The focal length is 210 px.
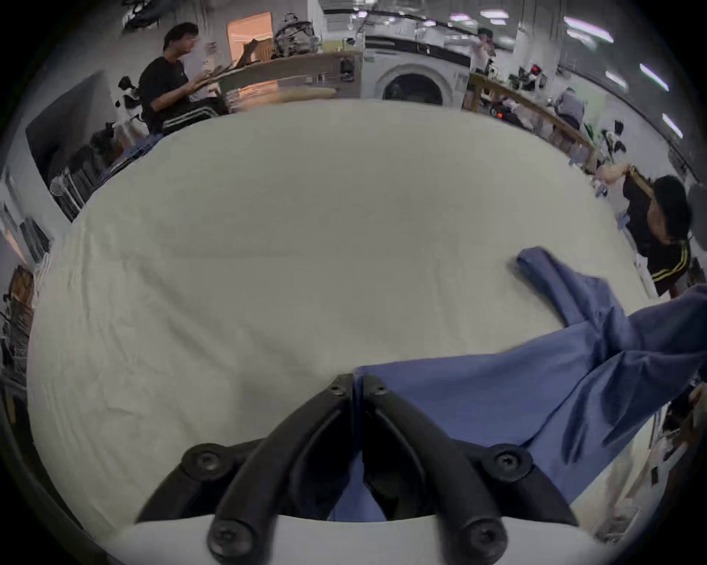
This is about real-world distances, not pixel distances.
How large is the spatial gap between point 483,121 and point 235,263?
0.837 m

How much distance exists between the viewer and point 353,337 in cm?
13.8

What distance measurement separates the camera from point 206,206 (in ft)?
0.647

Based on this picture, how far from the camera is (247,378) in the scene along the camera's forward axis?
119 millimetres

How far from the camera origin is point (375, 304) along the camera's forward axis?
0.150 m

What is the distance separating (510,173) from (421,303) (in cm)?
34.8

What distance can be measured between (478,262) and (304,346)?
0.546 ft

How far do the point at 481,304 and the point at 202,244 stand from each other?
26.1 centimetres

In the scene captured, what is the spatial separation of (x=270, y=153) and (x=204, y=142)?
241 mm

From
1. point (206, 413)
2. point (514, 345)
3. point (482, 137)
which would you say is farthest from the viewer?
point (482, 137)

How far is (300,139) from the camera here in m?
0.285

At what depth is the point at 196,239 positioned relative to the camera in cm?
17.1

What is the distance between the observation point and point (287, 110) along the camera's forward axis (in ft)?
1.326

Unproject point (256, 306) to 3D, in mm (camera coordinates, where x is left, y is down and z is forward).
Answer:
(72, 17, 144)

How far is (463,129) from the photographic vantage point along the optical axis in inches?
15.11

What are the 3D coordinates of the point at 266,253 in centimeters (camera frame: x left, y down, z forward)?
(7.4, -2.5, 16.7)

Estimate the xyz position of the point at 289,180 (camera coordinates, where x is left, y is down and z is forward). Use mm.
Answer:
(75, -121, 220)

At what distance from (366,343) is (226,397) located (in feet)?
0.342

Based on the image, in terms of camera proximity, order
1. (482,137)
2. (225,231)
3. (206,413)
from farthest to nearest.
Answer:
(482,137) → (225,231) → (206,413)

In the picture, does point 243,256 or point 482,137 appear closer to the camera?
point 243,256

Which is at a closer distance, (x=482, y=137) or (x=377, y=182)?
(x=377, y=182)

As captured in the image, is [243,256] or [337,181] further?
[337,181]

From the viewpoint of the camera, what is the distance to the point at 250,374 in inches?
4.74
